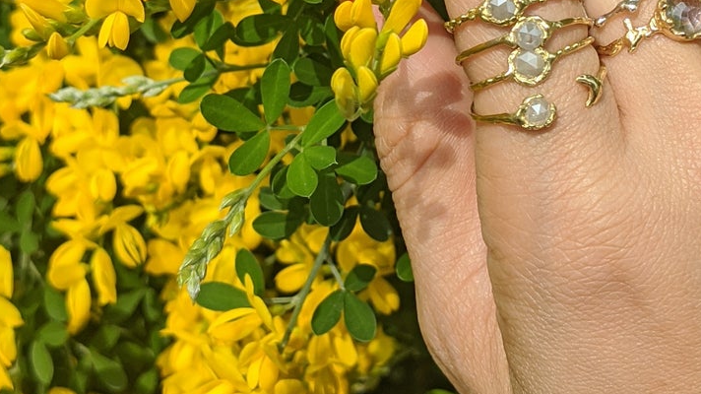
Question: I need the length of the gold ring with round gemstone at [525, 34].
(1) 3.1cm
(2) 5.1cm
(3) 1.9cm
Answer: 3

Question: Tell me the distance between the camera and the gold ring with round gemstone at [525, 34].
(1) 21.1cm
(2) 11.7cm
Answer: 1

